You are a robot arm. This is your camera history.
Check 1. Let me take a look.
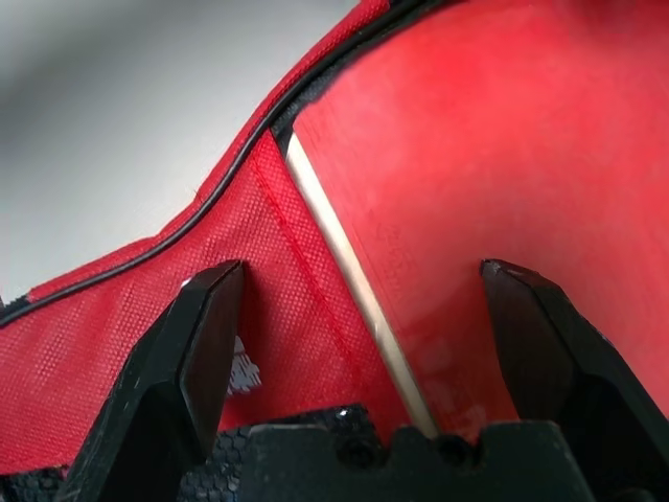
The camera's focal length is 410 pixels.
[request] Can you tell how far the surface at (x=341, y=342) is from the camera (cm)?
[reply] 12.3 centimetres
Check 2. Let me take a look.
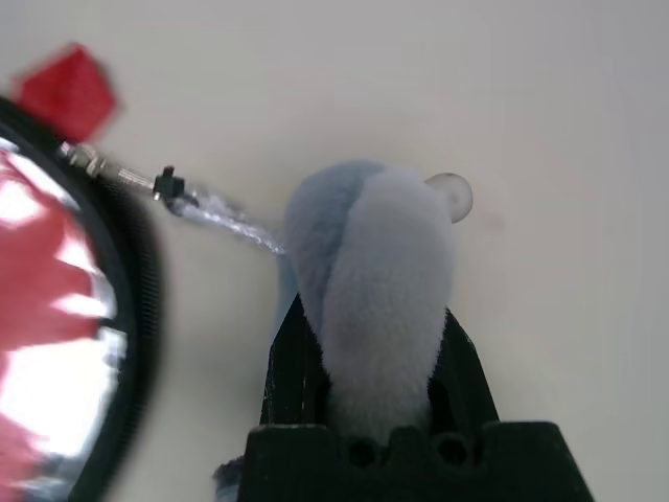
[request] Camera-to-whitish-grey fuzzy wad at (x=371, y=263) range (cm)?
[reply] 8.9 centimetres
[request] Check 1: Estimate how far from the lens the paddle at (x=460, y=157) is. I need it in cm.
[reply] 12.5 centimetres
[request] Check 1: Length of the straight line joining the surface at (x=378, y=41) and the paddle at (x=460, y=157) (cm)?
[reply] 4.6 centimetres
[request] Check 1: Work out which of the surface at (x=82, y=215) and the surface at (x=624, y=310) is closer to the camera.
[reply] the surface at (x=624, y=310)
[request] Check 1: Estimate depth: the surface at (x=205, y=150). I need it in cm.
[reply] 13.6 centimetres
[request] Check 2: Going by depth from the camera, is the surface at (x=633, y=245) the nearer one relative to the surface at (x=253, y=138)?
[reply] nope
